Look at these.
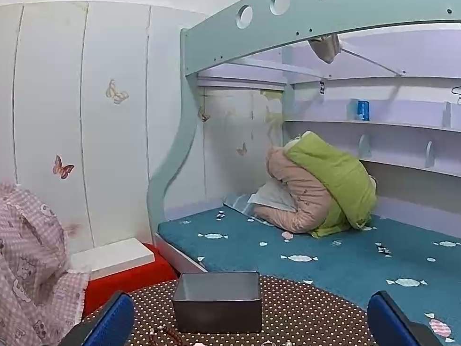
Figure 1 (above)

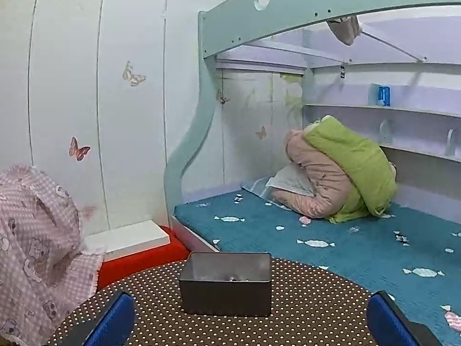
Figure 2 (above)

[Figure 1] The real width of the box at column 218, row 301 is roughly 0.142 m.
